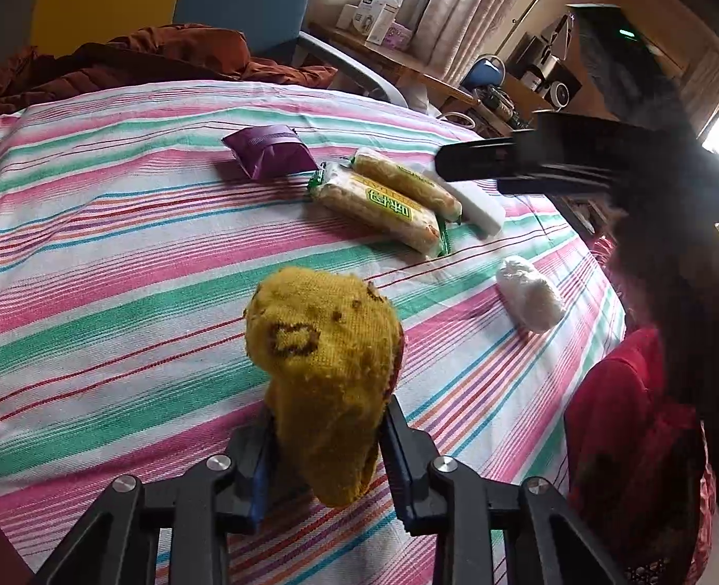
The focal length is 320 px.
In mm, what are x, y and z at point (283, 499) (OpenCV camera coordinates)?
(-27, 77, 98)

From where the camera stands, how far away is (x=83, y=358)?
91 mm

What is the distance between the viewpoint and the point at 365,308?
9.2cm

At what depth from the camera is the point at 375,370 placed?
0.09 meters

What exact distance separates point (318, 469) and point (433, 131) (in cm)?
51.4

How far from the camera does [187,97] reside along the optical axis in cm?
24.3

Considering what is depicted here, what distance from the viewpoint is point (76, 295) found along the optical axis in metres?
0.10

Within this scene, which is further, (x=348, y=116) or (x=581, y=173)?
(x=348, y=116)

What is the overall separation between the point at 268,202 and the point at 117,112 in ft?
0.61

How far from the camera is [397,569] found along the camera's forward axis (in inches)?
3.76

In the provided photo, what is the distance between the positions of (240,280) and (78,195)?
123 millimetres

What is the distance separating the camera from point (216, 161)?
0.656ft

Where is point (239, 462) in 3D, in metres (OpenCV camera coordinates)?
(-0.031, 0.045, 0.072)

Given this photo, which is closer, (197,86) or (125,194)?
(125,194)

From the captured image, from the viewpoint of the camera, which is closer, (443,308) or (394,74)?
(443,308)

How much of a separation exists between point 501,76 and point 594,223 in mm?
1297

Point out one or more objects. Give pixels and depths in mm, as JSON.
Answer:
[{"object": "striped desk", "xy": [94, 288], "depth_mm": 110}, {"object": "yellow sock", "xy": [325, 366], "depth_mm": 74}, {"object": "purple packet", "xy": [268, 151], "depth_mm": 193}, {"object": "white wad", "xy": [529, 299], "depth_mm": 231}, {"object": "white block", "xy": [476, 203], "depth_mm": 303}]

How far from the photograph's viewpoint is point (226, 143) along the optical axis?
201 mm
